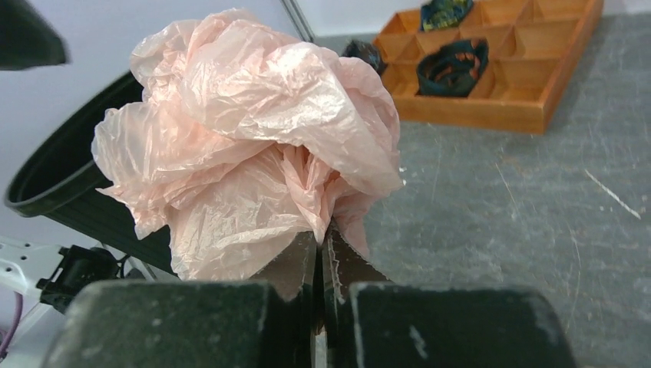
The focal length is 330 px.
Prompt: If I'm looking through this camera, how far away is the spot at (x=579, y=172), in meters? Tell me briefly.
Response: The range from the camera to the spot at (x=579, y=172) is 0.357 m.

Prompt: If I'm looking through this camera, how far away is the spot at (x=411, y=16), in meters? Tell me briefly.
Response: The range from the camera to the spot at (x=411, y=16) is 0.672 m.

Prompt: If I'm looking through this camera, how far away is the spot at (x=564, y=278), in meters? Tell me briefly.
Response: The range from the camera to the spot at (x=564, y=278) is 0.303 m.

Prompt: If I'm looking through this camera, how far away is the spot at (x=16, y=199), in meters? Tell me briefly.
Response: The range from the camera to the spot at (x=16, y=199) is 0.321 m.

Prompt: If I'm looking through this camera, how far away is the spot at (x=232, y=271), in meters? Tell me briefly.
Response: The range from the camera to the spot at (x=232, y=271) is 0.136 m.

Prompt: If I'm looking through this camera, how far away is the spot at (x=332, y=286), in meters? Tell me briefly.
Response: The range from the camera to the spot at (x=332, y=286) is 0.074 m.

